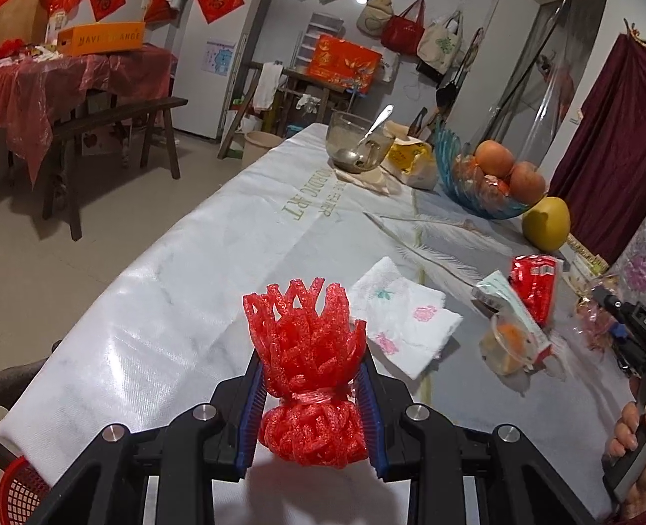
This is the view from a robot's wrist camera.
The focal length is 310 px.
Input: Give me the direct distance from the flowered paper napkin seen at (x=404, y=323) to the small plastic cup seen at (x=509, y=344). Answer in meters.
Output: ~0.097 m
Input: Give me the direct distance from the spoon seen at (x=381, y=118) to the white tablecloth seen at (x=162, y=316). Answer in meters.
Output: ~0.474 m
Input: Give me the direct distance from the red wrapper seen at (x=534, y=283) to the yellow pomelo seen at (x=547, y=224). Answer in meters.
Output: ~0.356 m
Input: Give me the direct distance from the spot at (x=285, y=441) to the spot at (x=224, y=313). Answer in meters.
Output: ~0.111 m
Input: Give me the direct distance from the spot at (x=151, y=88) to the spot at (x=106, y=385). Answer in meters.
Output: ~1.752 m
Input: Give me the direct distance from the spot at (x=322, y=27) to the spot at (x=467, y=91). Answer in meters.
Output: ~1.145 m
